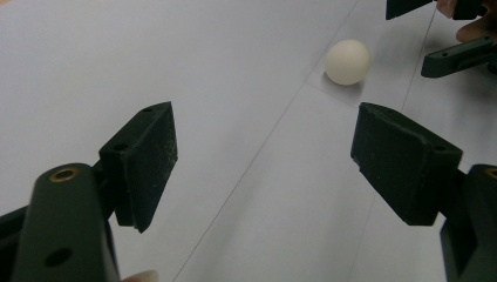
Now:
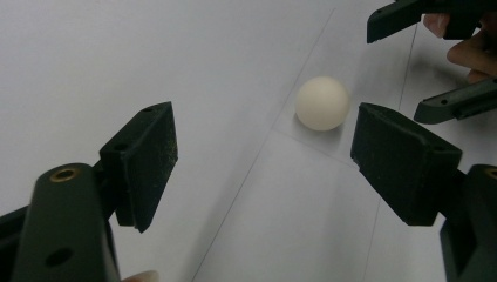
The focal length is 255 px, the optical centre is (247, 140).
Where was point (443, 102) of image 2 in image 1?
[444, 55]
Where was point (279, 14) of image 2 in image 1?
out of view
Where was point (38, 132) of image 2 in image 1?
[126, 70]
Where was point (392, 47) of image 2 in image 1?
[409, 30]
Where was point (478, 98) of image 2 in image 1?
[474, 51]
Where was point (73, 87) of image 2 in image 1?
[149, 42]
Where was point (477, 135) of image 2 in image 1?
[480, 102]
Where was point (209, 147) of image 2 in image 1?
[255, 91]
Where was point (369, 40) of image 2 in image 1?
[388, 17]
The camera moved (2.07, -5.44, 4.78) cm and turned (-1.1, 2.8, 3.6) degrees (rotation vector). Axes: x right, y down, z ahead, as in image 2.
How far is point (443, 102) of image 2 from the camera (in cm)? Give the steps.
In image 1: (444, 55)
Lens distortion: small
With the camera's turn undone = (444, 55) rotated by (1.1, -2.8, -3.6) degrees = (420, 41)
Parallax in y = 41 - 102 = -61 px
Pixels from centre = 41 - 140 = -99 px
Depth = (focal length × move down - pixels from centre × move ahead) / parallax = (255 × (-5.44) - (-99) × 4.78) / (-61) = (-1387.2 - (-473.22)) / (-61) = -913.98 / (-61) = 15.0 cm
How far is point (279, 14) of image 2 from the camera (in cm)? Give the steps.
In image 1: out of view, so can't triangulate
Depth ≈ 28.0 cm
